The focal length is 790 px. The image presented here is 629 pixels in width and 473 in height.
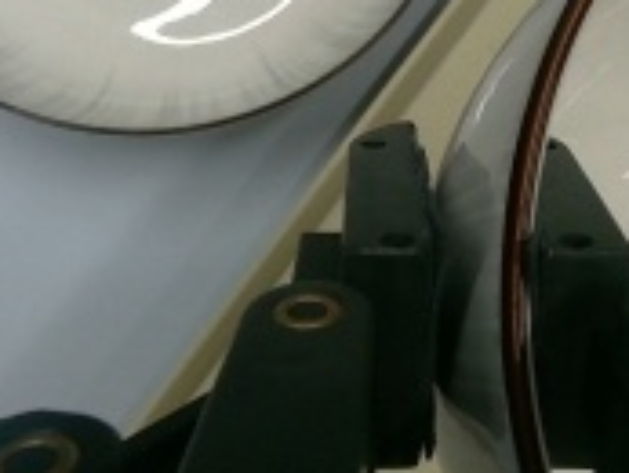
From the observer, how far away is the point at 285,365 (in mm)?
67

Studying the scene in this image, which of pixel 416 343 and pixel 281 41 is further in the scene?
pixel 281 41

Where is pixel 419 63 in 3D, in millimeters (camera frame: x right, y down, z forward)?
(33, -54, 244)

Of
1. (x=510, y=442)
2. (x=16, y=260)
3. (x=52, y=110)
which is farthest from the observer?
(x=16, y=260)

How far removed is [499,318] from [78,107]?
0.185 metres

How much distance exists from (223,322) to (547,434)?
6.47 inches

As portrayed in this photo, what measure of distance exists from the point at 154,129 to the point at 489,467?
0.165 metres

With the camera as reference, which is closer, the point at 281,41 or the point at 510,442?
the point at 510,442

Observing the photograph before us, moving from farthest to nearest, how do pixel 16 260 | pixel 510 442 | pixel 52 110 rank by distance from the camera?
pixel 16 260, pixel 52 110, pixel 510 442

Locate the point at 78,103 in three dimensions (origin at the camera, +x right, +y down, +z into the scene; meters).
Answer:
(-0.067, -0.038, 0.236)

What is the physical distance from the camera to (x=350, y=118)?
0.254 metres

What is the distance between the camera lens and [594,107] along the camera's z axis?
0.123 m

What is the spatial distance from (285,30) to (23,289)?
0.368ft

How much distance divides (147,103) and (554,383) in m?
0.188

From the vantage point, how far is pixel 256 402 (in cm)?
6.3

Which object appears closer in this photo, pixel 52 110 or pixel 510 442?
pixel 510 442

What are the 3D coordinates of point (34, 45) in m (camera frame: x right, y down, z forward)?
(-0.085, -0.058, 0.250)

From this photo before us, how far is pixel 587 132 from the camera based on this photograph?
125mm

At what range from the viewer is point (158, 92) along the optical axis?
245mm

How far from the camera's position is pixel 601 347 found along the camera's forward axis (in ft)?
0.238

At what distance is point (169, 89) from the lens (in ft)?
0.806

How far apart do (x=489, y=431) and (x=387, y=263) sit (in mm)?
20

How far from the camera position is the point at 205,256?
248 millimetres
